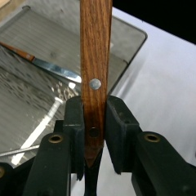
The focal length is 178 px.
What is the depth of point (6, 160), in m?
0.24
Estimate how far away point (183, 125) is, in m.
0.30
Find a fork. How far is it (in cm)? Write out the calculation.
Pixel: (94, 61)
Edge pixels: (81, 95), (106, 95)
Span in pixels = 106 - 81 = 25 px
True span ≈ 1.2 cm
Distance = focal length × true span / span in pixels = 178 × 1.2 / 25 = 8.5 cm
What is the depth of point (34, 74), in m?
0.25
